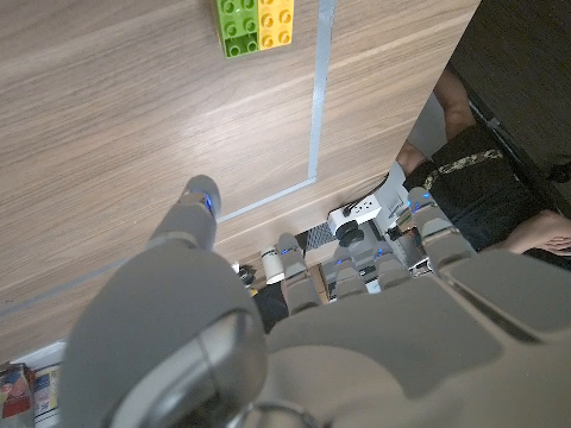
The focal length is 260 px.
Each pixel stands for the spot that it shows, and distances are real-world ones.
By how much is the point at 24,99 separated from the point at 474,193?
1.566 meters

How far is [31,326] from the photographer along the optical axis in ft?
1.901

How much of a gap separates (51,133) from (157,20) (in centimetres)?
15.1

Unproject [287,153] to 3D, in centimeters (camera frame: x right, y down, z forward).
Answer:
(0.3, -9.2, 44.8)

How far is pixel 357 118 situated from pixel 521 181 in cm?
148.8

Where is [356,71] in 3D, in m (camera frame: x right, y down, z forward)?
(0.094, -0.174, 0.363)

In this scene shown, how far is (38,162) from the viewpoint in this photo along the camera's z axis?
0.279 m

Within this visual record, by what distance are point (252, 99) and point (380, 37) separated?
170 millimetres

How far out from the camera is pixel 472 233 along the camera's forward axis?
1.316m

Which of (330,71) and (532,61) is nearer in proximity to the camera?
(330,71)

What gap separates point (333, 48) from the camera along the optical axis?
1.044 feet

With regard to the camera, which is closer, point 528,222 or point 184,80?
point 184,80

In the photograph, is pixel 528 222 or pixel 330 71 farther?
pixel 528 222

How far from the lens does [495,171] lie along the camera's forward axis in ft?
4.224

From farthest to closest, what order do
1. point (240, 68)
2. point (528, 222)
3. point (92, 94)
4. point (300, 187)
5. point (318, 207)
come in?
point (528, 222) > point (318, 207) > point (300, 187) > point (240, 68) > point (92, 94)

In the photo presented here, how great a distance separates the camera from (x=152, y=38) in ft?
0.765

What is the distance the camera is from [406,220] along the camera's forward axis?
2.009 meters

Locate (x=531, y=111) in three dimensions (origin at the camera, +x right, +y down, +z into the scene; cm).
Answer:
(134.7, -51.5, 149.8)

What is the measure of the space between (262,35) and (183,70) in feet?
0.283

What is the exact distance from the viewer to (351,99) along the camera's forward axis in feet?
1.325

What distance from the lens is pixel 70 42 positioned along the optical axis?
212 mm

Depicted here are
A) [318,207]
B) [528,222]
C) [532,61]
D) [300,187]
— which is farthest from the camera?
[532,61]

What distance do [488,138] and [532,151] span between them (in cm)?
50.3
